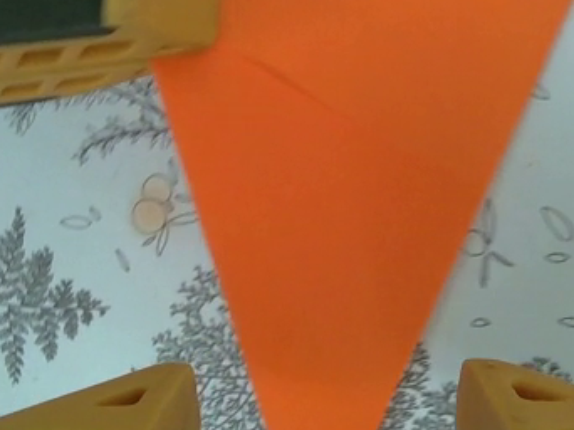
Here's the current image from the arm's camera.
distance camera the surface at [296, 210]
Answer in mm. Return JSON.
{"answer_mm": 158}
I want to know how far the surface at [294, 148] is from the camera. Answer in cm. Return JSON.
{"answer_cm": 15.7}
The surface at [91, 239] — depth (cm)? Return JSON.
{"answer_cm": 18.8}
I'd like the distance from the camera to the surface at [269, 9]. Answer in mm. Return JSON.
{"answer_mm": 153}
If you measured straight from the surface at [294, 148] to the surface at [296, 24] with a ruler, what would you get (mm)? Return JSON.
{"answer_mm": 29}
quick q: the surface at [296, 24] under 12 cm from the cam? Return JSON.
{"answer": false}
